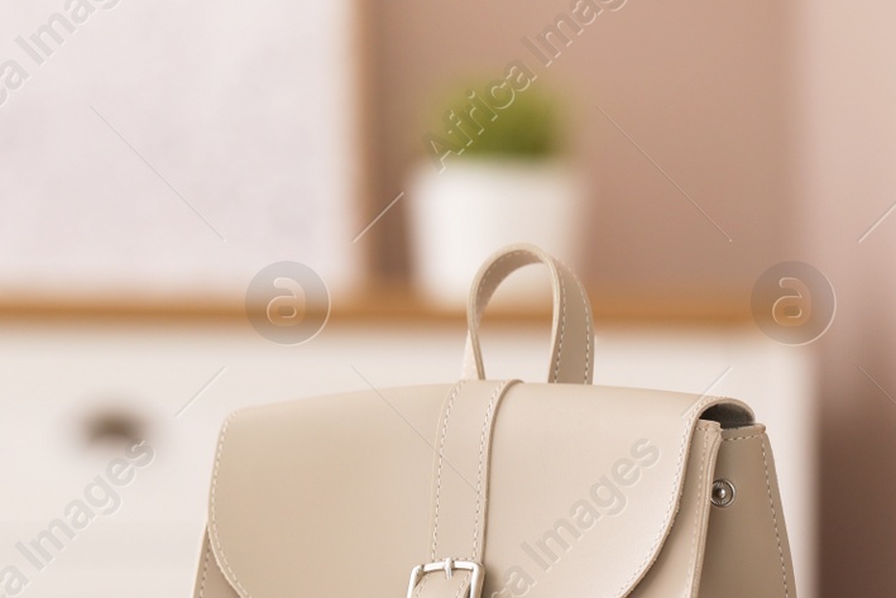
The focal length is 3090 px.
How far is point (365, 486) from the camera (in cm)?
140.1
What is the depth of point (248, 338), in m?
2.309
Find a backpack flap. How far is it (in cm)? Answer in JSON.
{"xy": [388, 500], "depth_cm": 139.5}
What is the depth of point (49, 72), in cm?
267.3
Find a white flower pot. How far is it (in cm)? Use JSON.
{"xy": [490, 223], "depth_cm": 248.7}
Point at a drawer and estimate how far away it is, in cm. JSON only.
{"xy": [123, 401], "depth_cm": 231.4}
